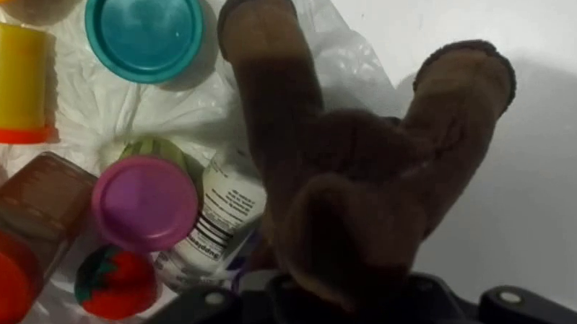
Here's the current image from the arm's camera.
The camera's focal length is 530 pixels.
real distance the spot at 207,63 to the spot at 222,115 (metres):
0.029
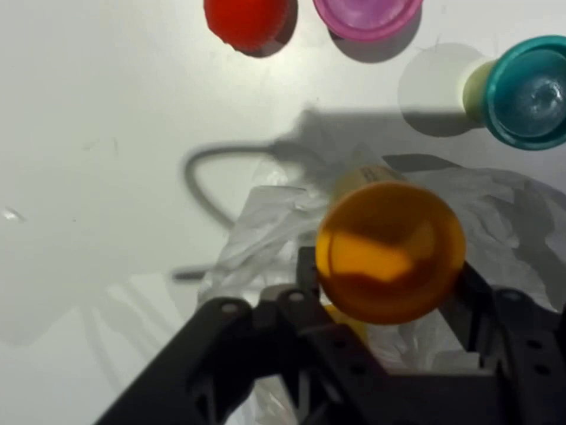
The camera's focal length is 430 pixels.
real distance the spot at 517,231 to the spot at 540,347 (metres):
0.153
